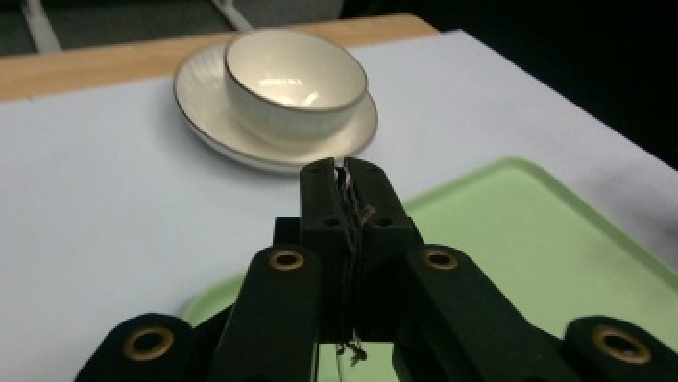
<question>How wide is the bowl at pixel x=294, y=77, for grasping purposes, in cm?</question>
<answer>roughly 10.9 centimetres</answer>
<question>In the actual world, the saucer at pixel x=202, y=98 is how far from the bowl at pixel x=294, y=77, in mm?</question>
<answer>roughly 84 millimetres</answer>
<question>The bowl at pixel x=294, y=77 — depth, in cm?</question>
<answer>roughly 36.9 centimetres</answer>
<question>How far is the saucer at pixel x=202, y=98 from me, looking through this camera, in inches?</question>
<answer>roughly 14.6 inches</answer>
